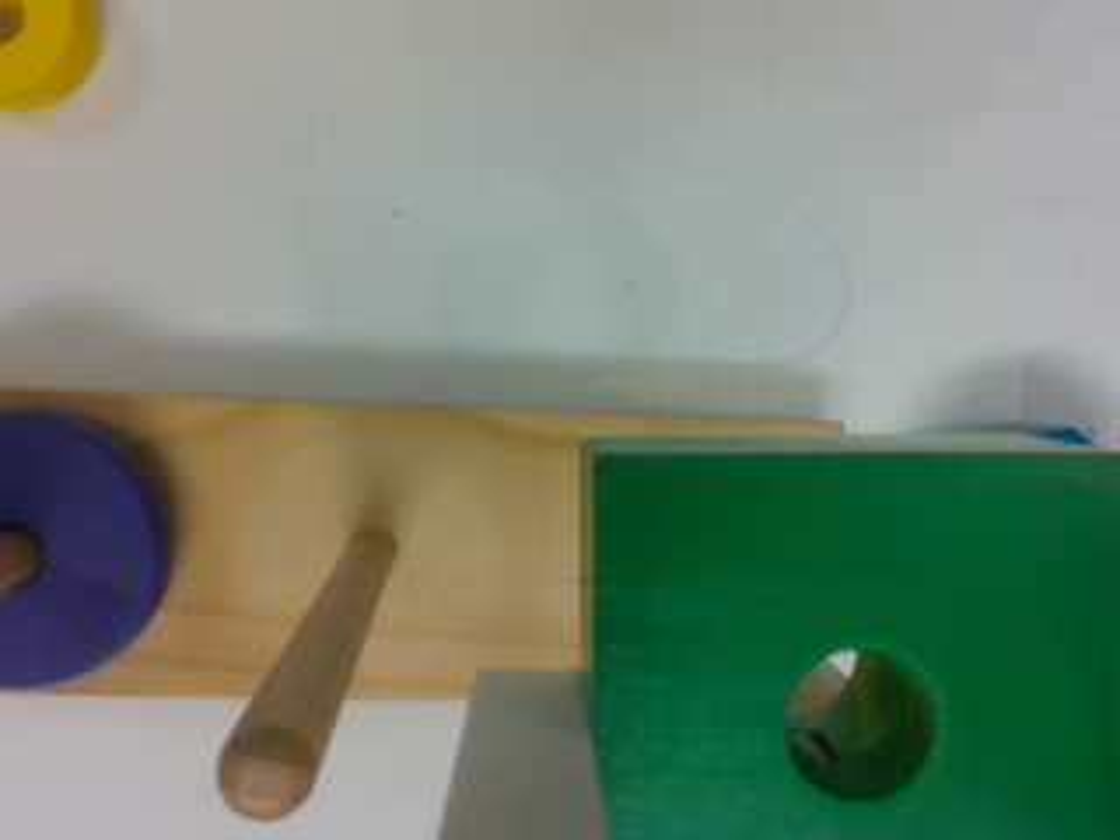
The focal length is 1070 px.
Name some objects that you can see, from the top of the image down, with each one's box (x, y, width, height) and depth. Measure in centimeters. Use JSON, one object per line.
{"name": "yellow ring", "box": [0, 0, 98, 108], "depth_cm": 30.0}
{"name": "wooden peg board", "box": [0, 392, 840, 308], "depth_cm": 31.4}
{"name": "purple round disc", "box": [0, 406, 172, 280], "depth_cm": 28.9}

